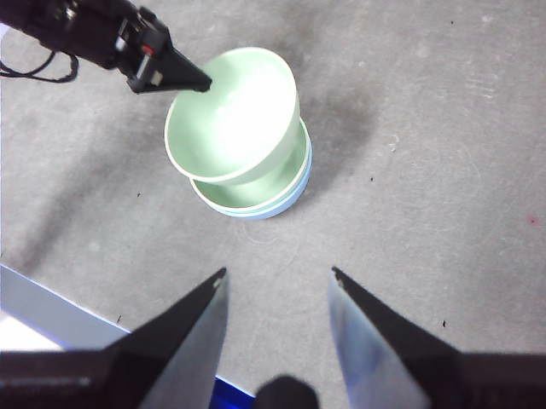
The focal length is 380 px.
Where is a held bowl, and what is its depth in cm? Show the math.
Position in the image: (231, 115)
Edge pixels: (167, 116), (299, 116)
Size in the image = 299 - 167 = 132 px
Actual size: about 12.6 cm
Depth = focal length * actual size / size in the image = 380 * 12.6 / 132 = 36.3 cm
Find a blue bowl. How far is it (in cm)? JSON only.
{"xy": [300, 182], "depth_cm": 39.3}
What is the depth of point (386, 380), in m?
0.082
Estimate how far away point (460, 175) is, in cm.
40.6
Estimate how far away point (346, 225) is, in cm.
41.8
